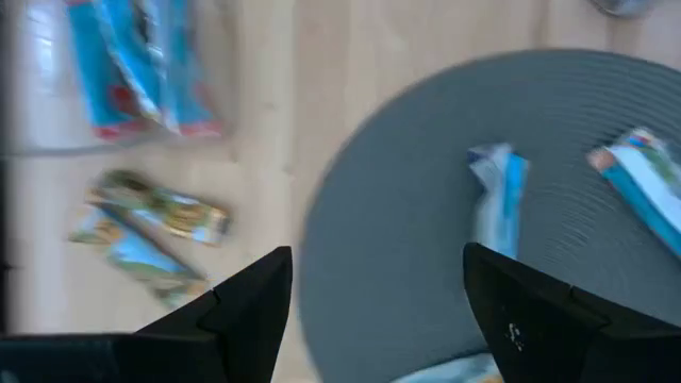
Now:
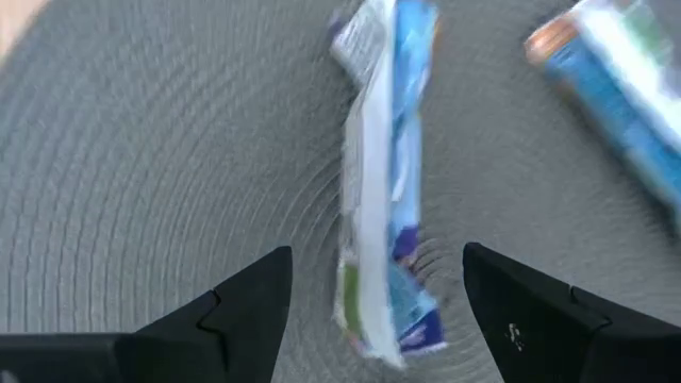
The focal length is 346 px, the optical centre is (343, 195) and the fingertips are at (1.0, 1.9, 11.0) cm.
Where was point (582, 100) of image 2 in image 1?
[622, 195]
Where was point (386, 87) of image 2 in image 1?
[500, 199]
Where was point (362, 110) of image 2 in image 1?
[485, 206]
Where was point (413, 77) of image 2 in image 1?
[514, 190]
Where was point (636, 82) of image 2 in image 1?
[652, 191]
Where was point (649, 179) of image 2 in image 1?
[666, 243]
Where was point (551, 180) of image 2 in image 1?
[602, 238]
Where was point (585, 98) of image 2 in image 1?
[623, 194]
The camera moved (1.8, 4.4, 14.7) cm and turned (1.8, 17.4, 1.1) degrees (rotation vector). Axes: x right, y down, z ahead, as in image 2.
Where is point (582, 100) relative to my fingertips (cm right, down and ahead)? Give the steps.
In image 1: (622, 195)
Lens distortion: small
With the camera's turn undone = (622, 195) rotated by (-1.8, -17.4, -1.1) degrees = (479, 201)
Disparity in x = 479 − 582 = -103 px
Pixels from centre = 479 − 343 = 136 px
Depth = (focal length × move right − pixels from centre × move ahead) / disparity = (346 × 1.8 − 136 × 14.7) / (-103) = (622.8 − 1999.2) / (-103) = -1376.4 / (-103) = 13.4 cm
Right of the camera = (x − centre x) × depth / focal length = (582 − 343) × 13.4 / 346 = 9.3 cm
Down from the camera = (y − centre y) × depth / focal length = (100 − 195) × 13.4 / 346 = -3.7 cm
Offset = (right, down, depth) − fingertips = (9.3, -3.7, 13.4) − (1.0, 1.9, 11.0) = (8.3, -5.6, 2.4) cm
If I closed now, would that point be between the fingertips? no
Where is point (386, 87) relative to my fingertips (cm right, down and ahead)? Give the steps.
In image 1: (500, 199)
Lens distortion: small
With the camera's turn undone = (500, 199) rotated by (-1.8, -17.4, -1.1) degrees = (386, 207)
Disparity in y = 207 − 87 = 120 px
Pixels from centre = 207 − 195 = 12 px
Depth = (focal length × move down − pixels from centre × move ahead) / disparity = (346 × 4.4 − 12 × 14.7) / 120 = (1522.4 − 176.4) / 120 = 1346 / 120 = 11.2 cm
Right of the camera = (x − centre x) × depth / focal length = (386 − 343) × 11.2 / 346 = 1.4 cm
Down from the camera = (y − centre y) × depth / focal length = (87 − 195) × 11.2 / 346 = -3.5 cm
Offset = (right, down, depth) − fingertips = (1.4, -3.5, 11.2) − (1.0, 1.9, 11.0) = (0.4, -5.4, 0.2) cm
If I closed now, would that point be between the fingertips? no
